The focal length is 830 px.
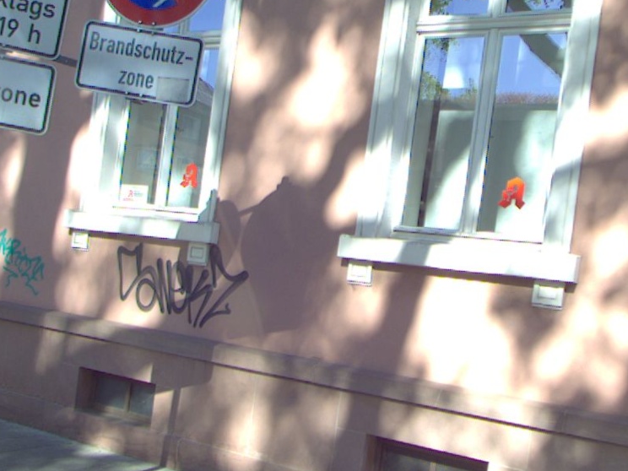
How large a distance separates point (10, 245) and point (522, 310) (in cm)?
435

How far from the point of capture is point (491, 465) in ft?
14.7

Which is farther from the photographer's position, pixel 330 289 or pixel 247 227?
pixel 247 227

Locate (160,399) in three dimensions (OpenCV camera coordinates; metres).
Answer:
(-1.06, 1.10, 5.75)

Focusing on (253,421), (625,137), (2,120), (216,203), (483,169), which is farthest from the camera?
(216,203)

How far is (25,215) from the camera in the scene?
6881 mm

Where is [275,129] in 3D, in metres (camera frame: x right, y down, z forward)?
(-0.25, -0.67, 5.63)

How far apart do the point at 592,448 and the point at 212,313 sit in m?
2.64

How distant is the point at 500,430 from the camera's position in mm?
4447

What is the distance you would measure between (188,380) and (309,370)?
1003 millimetres

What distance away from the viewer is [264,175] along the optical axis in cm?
563

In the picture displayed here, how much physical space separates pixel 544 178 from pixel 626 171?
0.88 meters

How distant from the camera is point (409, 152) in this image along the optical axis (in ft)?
17.3

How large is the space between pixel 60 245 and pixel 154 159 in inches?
40.3

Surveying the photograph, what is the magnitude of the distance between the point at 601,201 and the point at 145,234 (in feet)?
10.5

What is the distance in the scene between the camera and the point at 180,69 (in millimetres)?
4019

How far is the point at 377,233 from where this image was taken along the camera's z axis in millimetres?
5125

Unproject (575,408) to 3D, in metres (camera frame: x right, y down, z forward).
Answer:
(1.39, 0.88, 4.30)

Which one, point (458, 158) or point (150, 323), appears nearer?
point (458, 158)

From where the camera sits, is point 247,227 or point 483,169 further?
point 247,227

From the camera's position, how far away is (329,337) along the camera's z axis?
518 centimetres

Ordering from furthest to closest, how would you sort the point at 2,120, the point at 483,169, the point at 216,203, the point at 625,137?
the point at 216,203
the point at 483,169
the point at 625,137
the point at 2,120

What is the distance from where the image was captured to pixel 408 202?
212 inches
